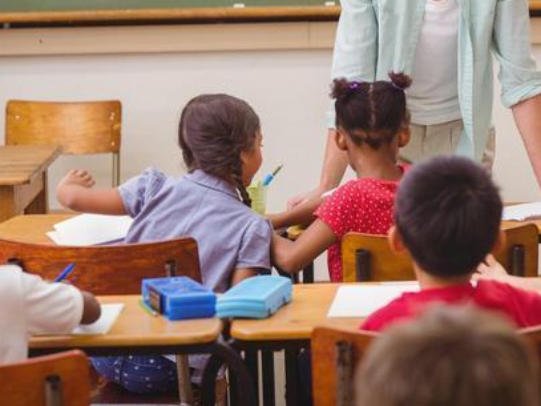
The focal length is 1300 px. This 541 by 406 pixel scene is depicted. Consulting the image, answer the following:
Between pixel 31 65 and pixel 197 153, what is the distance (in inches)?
103

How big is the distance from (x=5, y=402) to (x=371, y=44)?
213cm

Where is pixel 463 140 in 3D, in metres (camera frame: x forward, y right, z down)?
(3.84, 0.57, -0.19)

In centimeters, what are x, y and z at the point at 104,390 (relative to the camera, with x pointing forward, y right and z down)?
(300, -38, 42)

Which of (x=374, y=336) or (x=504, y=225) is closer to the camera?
(x=374, y=336)

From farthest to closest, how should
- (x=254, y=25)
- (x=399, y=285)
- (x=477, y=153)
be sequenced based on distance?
(x=254, y=25), (x=477, y=153), (x=399, y=285)

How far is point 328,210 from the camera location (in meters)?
3.09

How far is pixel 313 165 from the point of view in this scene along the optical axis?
5.66m

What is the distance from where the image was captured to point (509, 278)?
2466 mm

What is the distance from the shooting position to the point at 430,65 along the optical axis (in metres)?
3.83

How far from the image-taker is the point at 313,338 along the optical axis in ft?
7.00

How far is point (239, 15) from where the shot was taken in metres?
5.45

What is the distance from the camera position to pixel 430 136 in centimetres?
384

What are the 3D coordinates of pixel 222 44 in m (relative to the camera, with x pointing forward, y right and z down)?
(5.53, -0.20, -0.67)

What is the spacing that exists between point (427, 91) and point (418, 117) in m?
0.09

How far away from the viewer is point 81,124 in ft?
17.8

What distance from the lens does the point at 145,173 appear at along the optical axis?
3321 mm

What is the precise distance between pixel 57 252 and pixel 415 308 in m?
1.08

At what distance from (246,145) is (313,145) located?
8.04 ft

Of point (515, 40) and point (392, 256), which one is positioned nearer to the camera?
point (392, 256)

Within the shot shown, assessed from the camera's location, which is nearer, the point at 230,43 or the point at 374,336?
the point at 374,336

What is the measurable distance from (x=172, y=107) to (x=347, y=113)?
8.24ft

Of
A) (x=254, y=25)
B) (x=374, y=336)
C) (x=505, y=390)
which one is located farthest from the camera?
(x=254, y=25)
